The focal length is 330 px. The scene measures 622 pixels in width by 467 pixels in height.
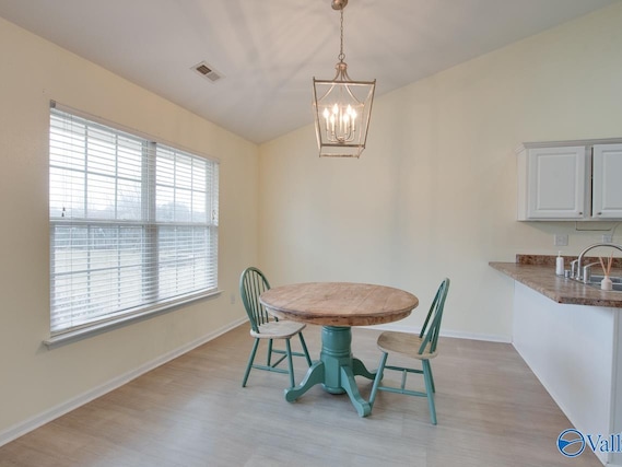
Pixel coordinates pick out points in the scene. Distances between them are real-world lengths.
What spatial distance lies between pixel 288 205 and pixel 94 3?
286 cm

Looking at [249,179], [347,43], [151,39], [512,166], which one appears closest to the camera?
[151,39]

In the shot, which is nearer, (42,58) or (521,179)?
(42,58)

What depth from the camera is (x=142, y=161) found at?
2.77m

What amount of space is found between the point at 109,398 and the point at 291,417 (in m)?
1.32

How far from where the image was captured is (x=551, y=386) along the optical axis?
241 centimetres

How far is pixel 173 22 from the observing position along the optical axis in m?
2.15

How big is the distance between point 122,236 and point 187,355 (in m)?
1.29

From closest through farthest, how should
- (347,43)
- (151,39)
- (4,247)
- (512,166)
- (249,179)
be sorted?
(4,247) → (151,39) → (347,43) → (512,166) → (249,179)

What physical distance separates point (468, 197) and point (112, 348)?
145 inches

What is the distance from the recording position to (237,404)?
2254mm

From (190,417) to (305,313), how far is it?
41.9 inches

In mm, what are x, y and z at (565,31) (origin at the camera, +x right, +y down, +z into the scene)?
(2585, -2050, 3275)

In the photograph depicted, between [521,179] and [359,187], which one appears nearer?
[521,179]

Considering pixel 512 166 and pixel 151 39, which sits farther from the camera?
pixel 512 166

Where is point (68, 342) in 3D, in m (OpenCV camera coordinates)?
(-1.60, 0.72, 2.16)

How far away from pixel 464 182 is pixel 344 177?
54.3 inches

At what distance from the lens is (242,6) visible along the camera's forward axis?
220cm

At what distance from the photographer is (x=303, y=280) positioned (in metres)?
4.34

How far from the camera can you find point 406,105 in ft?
12.6

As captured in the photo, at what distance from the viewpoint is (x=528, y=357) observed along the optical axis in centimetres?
297

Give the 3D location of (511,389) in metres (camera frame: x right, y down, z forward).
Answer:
(1.54, 1.20, 2.49)

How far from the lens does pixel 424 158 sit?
3.77 metres
